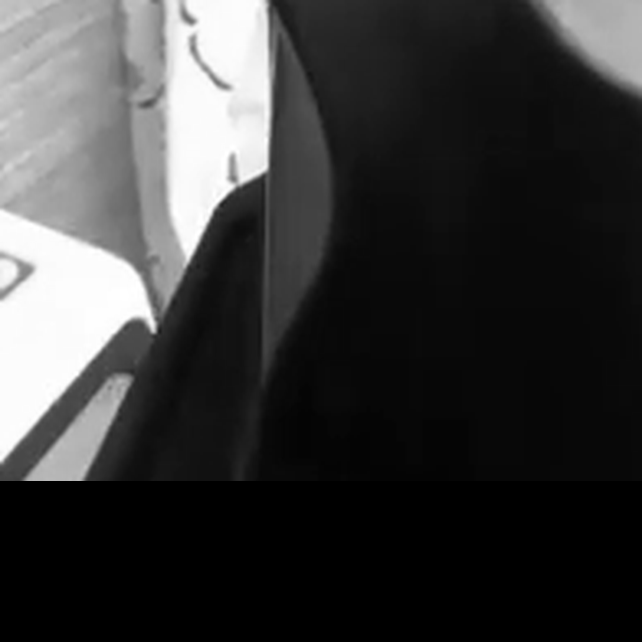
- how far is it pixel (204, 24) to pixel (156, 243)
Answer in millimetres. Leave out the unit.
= 95
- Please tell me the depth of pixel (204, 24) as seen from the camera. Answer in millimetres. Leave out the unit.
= 324
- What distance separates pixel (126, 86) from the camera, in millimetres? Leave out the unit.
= 365
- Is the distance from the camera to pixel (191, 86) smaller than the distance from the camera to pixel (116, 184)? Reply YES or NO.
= YES.
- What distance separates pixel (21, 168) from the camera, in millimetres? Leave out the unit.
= 324
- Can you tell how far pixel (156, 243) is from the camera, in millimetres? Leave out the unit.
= 389
